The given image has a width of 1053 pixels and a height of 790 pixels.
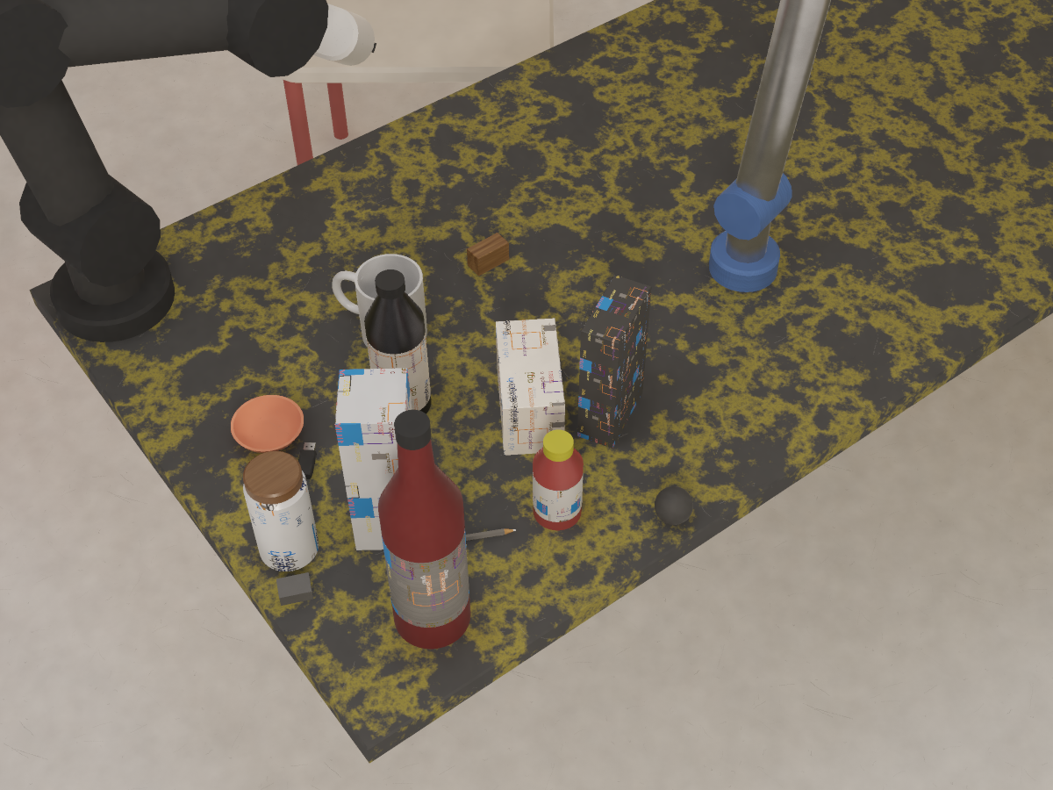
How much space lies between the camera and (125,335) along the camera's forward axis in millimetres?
1673

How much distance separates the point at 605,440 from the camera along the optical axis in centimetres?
156.9

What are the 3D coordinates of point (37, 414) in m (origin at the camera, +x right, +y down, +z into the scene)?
(-0.806, 0.033, 2.401)

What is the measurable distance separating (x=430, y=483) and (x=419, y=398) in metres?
0.333

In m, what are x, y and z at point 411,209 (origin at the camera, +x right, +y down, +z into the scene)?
(-0.144, -0.232, 1.822)

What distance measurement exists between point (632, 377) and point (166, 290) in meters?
0.557

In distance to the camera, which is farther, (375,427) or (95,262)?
(95,262)

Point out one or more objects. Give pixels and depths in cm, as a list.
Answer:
- bottle [557,482]: 144.4 cm
- bowl [267,423]: 159.6 cm

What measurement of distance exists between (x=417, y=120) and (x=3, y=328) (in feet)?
3.272

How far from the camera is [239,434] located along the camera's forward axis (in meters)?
1.574

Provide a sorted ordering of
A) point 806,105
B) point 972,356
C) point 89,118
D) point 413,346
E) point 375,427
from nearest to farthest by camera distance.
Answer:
1. point 375,427
2. point 413,346
3. point 972,356
4. point 806,105
5. point 89,118

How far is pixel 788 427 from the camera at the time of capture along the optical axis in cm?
159.2

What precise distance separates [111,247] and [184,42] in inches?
10.21

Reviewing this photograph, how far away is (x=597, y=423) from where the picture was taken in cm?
155.4

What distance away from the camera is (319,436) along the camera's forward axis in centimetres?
158.9

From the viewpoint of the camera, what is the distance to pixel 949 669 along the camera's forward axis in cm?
208.5

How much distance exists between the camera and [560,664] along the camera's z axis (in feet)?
6.873

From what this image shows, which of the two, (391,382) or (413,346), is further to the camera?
(413,346)
